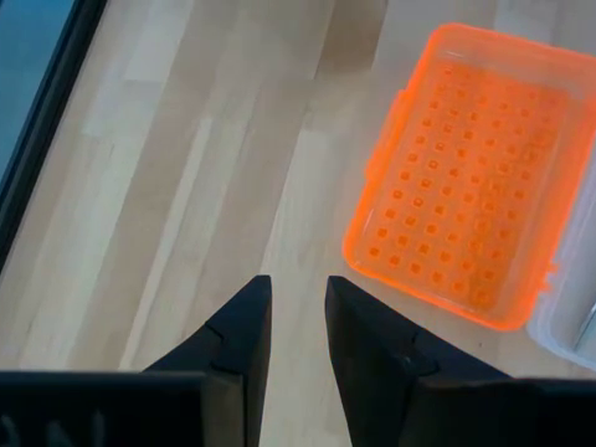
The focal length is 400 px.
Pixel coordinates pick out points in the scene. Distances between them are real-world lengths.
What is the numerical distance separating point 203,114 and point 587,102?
319mm

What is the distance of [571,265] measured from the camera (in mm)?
313

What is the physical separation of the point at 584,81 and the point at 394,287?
0.738ft

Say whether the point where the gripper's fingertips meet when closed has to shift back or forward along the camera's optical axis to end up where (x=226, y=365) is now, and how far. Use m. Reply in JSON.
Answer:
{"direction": "back", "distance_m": 0.049}

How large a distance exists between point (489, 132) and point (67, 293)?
386mm

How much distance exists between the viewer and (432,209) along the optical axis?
0.326m

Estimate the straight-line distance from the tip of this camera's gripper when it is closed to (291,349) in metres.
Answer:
0.222

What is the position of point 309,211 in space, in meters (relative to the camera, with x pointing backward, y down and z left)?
(-0.342, -0.010, -0.009)

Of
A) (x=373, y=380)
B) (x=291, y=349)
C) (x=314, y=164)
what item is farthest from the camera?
(x=314, y=164)

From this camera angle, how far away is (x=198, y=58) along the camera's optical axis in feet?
1.267

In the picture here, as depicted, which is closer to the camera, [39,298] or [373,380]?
[373,380]

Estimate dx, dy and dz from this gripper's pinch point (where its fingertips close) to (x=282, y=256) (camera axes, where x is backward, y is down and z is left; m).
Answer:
(-0.225, 0.007, 0.014)

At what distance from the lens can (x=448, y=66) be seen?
1.154ft

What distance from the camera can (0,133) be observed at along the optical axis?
1.452 metres

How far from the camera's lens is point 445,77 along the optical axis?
0.349 m

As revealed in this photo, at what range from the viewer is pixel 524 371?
30.1cm

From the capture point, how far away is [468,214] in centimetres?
32.5

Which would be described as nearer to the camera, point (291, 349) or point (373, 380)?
point (373, 380)

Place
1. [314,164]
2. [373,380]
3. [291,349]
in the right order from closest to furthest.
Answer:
1. [373,380]
2. [291,349]
3. [314,164]

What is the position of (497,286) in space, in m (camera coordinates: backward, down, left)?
(-0.313, 0.047, -0.148)

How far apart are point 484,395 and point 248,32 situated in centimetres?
40.5

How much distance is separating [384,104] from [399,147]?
4.6cm

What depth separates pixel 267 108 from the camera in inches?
14.46

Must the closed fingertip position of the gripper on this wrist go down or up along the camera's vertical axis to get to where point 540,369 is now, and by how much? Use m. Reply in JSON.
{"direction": "down", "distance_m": 0.084}

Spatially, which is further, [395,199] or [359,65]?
[359,65]

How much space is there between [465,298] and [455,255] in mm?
33

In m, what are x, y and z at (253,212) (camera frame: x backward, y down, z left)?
(-0.346, -0.009, 0.039)
